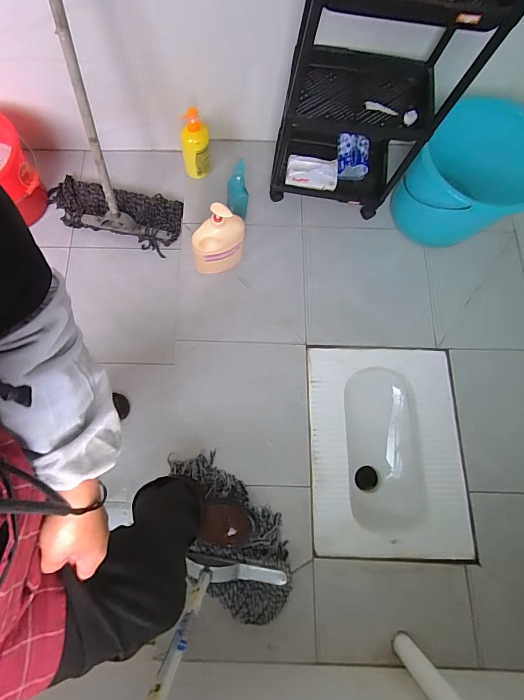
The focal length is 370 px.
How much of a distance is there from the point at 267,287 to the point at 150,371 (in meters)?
0.45

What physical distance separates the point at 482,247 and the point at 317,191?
548 millimetres

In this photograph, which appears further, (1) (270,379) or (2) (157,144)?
(2) (157,144)

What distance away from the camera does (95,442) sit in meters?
0.35

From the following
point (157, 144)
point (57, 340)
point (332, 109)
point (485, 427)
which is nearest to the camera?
point (57, 340)

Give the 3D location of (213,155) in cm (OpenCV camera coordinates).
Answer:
(-17.5, -68.2, 121.5)

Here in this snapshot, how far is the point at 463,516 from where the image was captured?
3.553 feet

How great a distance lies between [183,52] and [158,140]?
0.34 metres

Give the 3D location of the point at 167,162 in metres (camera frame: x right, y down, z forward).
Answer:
(-0.376, -0.740, 1.351)

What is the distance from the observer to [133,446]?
1035 mm

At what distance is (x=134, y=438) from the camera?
1.05m

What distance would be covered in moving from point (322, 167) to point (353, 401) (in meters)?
0.73

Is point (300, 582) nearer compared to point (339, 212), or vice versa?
point (300, 582)

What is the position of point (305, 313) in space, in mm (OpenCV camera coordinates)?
(126, -123, 1160)

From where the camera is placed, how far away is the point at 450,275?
122.3cm

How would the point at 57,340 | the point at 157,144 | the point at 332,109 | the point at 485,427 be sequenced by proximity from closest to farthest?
the point at 57,340, the point at 332,109, the point at 485,427, the point at 157,144

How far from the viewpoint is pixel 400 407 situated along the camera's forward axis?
1.13 m

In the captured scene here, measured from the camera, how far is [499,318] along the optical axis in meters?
1.19

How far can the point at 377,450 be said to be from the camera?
3.872ft

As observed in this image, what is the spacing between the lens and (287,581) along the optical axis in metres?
0.94

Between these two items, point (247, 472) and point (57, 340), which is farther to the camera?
point (247, 472)

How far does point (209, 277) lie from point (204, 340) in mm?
200

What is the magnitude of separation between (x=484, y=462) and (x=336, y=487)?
1.370ft
